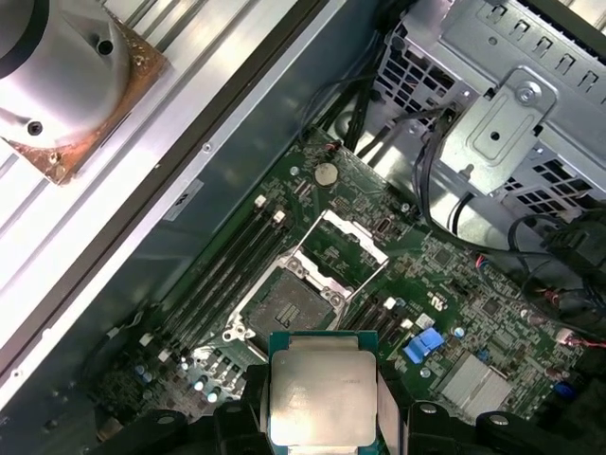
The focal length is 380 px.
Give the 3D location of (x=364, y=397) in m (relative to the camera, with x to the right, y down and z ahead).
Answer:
(0.025, 0.066, 0.149)

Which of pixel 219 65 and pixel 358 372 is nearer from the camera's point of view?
pixel 358 372

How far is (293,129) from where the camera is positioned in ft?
0.996

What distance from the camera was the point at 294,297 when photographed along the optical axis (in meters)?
0.318

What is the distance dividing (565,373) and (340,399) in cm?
26.5

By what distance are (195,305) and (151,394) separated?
8.3cm

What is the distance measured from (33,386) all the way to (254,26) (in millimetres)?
339

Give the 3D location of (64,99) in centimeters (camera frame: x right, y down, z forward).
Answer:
(-19.1, -10.7, 30.0)

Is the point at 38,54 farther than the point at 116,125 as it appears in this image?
No

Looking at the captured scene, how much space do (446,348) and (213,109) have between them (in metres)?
0.265

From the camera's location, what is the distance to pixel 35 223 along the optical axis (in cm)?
34.8

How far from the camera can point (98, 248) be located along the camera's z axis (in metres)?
0.174

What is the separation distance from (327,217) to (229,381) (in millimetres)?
159

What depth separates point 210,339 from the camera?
317 millimetres

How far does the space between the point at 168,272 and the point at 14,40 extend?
0.189 m

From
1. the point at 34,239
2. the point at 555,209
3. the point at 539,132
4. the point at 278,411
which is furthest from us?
the point at 34,239

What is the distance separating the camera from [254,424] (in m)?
0.100

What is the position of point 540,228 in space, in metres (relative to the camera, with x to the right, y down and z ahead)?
(0.217, -0.002, 0.339)

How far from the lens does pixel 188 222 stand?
248 mm

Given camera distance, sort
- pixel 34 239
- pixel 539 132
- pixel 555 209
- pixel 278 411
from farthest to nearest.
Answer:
pixel 34 239
pixel 555 209
pixel 539 132
pixel 278 411

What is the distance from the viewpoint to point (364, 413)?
0.149 metres

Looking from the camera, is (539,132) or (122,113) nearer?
(539,132)

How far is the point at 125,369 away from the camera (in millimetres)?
317
